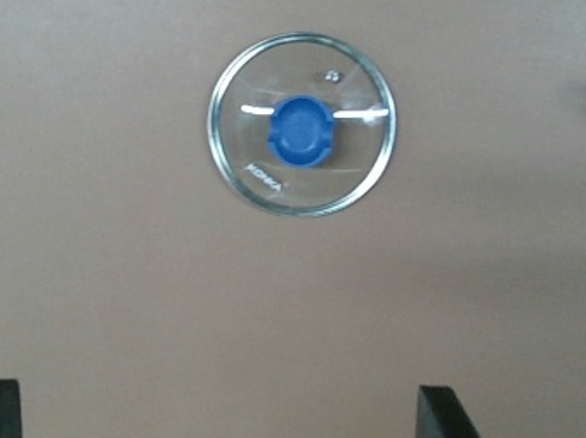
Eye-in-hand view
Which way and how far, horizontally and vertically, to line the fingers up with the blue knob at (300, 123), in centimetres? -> 4.3cm right, 6.6cm up
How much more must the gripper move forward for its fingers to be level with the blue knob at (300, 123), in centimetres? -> 41.9cm
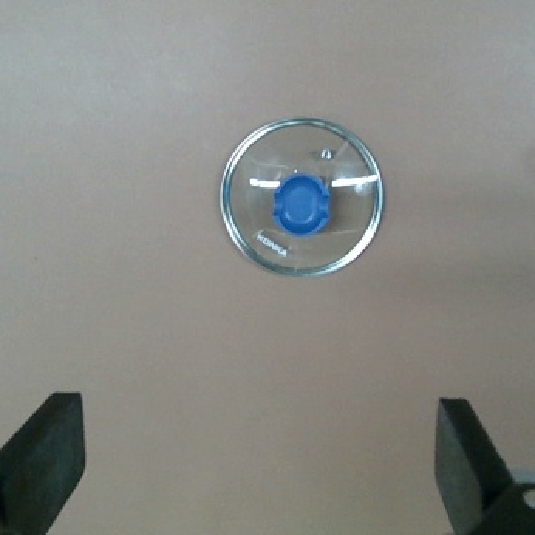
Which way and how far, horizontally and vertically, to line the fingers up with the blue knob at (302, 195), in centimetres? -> 1.3cm right, 3.5cm up
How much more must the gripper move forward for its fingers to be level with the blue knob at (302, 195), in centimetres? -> 43.0cm
